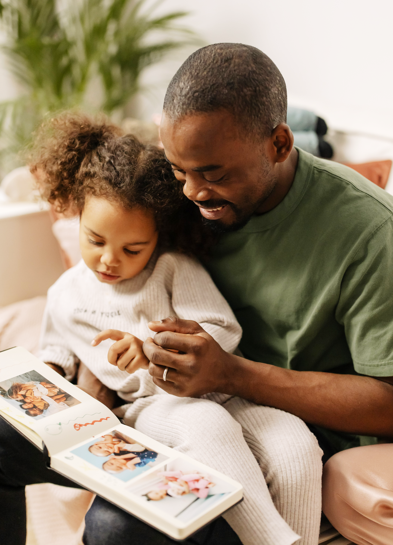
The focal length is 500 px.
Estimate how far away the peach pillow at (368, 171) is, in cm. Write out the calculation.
Edge pixels: (346, 163), (384, 188)
Real size ≈ 13.4 cm
Apparent size = √((384 − 346)² + (188 − 163)²) = 45 px
Depth = focal length × real size ÷ apparent size = 500 × 13.4 ÷ 45 = 148.9 cm
